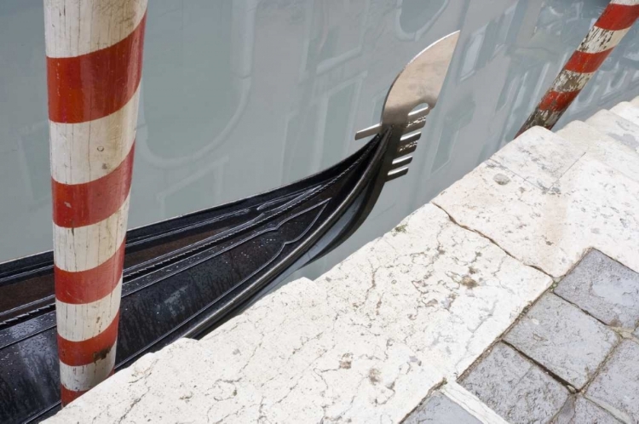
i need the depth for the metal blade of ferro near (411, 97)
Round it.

3.5 m

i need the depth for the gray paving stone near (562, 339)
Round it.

3.1 m

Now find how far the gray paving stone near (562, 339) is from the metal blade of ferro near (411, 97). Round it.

1.0 m

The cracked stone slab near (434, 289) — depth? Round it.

3.2 m

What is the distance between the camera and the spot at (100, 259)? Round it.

2.4 m

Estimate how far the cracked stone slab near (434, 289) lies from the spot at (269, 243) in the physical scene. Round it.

0.9 m

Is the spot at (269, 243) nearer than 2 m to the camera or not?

no

